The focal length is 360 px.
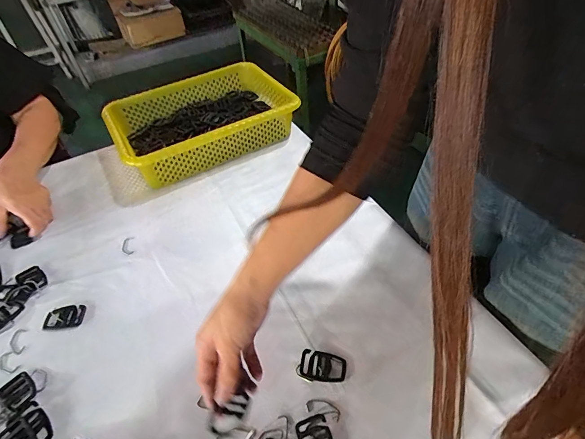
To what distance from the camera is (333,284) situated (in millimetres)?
516

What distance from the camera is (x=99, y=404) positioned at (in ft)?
1.384

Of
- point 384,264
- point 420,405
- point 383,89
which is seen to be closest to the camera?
point 383,89

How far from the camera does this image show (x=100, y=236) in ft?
2.008

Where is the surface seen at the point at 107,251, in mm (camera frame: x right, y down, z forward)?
(-302, 53, 586)

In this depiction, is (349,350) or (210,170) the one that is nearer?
(349,350)

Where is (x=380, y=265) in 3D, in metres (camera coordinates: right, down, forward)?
(0.133, 0.070, 0.529)

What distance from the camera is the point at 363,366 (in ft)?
1.411

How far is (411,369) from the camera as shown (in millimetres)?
414

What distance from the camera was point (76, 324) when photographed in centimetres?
50.0

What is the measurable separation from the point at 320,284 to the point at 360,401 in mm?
165

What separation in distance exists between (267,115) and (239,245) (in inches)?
10.59

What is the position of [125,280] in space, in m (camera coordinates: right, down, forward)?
(-0.255, 0.094, 0.548)

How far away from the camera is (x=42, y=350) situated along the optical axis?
47.2cm

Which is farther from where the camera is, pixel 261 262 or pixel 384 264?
pixel 384 264

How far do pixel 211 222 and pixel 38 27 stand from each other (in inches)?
97.39

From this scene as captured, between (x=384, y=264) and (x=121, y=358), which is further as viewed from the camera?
(x=384, y=264)

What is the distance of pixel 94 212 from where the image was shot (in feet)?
2.164

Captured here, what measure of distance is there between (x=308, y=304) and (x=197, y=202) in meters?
0.301

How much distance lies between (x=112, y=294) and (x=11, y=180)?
28.2 centimetres

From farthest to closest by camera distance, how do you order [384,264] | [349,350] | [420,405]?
[384,264], [349,350], [420,405]

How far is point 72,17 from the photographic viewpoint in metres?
2.325
